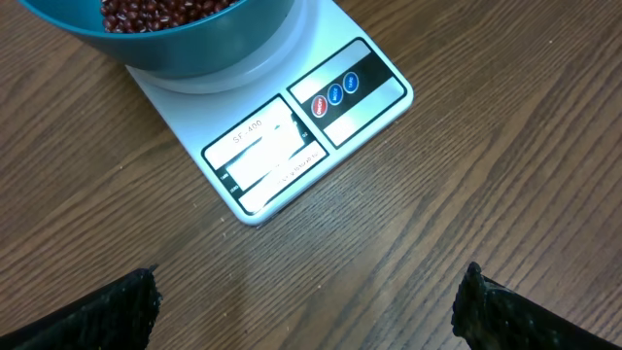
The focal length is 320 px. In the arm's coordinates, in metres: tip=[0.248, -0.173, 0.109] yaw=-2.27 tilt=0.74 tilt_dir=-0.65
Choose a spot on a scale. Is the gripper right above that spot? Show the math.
Scale: pixel (291, 146)
Going straight down, the gripper lands at: (317, 276)
Gap right in the image ≈ -0.018 m
Gap up in the image ≈ 0.085 m
Image right, in the arm's axes = (cos(yaw), sin(yaw)) = (cos(-2.27), sin(-2.27)) = (-0.644, -0.765)
Image up, in the arm's axes = (-sin(yaw), cos(yaw)) = (0.765, -0.644)
Move = gap right × image right + gap up × image up = -0.018 × (-0.644, -0.765) + 0.085 × (0.765, -0.644) = (0.077, -0.041) m
Target = tip + move = (0.248, -0.173) + (0.077, -0.041) = (0.325, -0.214) m
Length of the move = √(0.077² + (-0.041)²) = 0.087 m
Lined up (within 0.02 m)? 0.087 ≥ 0.02, so no
